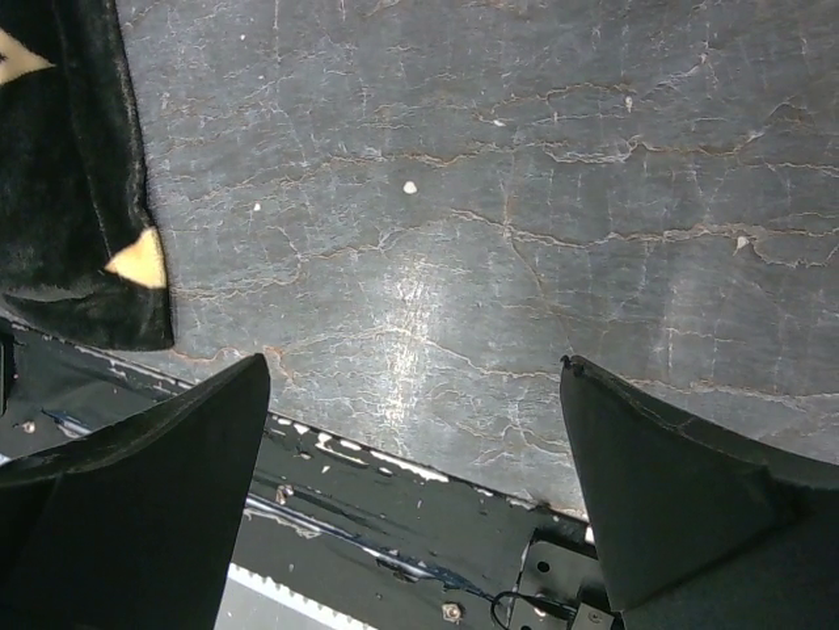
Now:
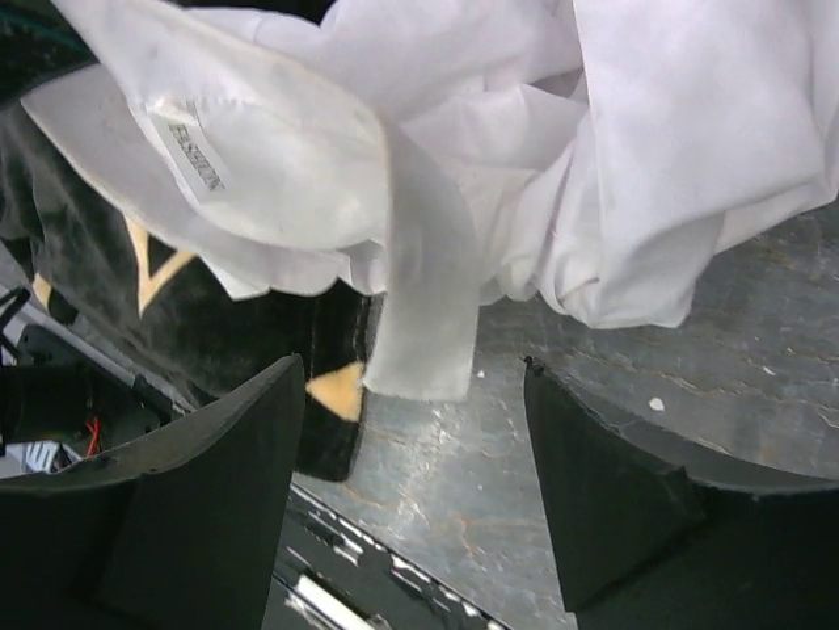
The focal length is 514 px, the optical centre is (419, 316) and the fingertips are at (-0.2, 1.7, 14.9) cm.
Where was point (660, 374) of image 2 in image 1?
[407, 157]
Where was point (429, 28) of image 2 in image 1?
out of view
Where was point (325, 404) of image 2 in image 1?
[131, 279]
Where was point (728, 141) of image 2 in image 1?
out of view
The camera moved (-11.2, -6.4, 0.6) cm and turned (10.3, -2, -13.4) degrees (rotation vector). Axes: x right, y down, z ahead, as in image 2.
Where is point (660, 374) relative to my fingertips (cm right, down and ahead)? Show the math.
Match in image 1: (407, 157)
Lens distortion: small
With the camera's turn undone = (407, 157) rotated by (-10.3, 2, 13.4) degrees = (450, 257)
Shift in x = 450 - 660 = -210 px
Pixels from centre = 450 - 419 = 31 px
Depth = (focal length * move right - pixels from centre * move ahead) / shift = (514 * (-11.2) - 31 * 0.6) / (-210) = (-5756.8 - 18.6) / (-210) = -5775.4 / (-210) = 27.5 cm
Right of the camera = (x - centre x) * depth / focal length = (660 - 419) * 27.5 / 514 = 12.9 cm
Down from the camera = (y - centre y) * depth / focal length = (374 - 316) * 27.5 / 514 = 3.1 cm
Offset = (right, down, depth) - fingertips = (12.9, 3.1, 27.5) - (-0.2, 1.7, 14.9) = (13.1, 1.4, 12.6) cm
Is that point where the fingertips would close? no
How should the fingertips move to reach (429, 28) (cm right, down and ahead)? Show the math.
Match in image 1: out of view, so can't triangulate
Depth ≈ 21.0 cm
Right of the camera = (x - centre x) * depth / focal length = (429 - 419) * 21.0 / 514 = 0.4 cm
Down from the camera = (y - centre y) * depth / focal length = (28 - 316) * 21.0 / 514 = -11.8 cm
Offset = (right, down, depth) - fingertips = (0.4, -11.8, 21.0) - (-0.2, 1.7, 14.9) = (0.6, -13.5, 6.1) cm
Is that point where the fingertips would close? no
